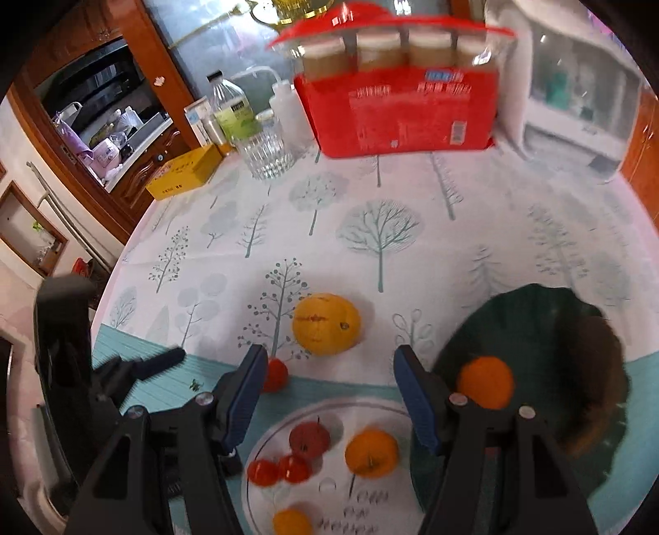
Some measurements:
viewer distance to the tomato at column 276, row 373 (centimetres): 19.9
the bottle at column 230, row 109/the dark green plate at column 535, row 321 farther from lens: bottle
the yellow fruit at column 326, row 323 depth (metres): 0.183
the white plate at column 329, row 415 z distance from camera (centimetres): 19.2
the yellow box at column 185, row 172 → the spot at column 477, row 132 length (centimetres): 53.0
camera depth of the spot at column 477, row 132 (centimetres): 27.9
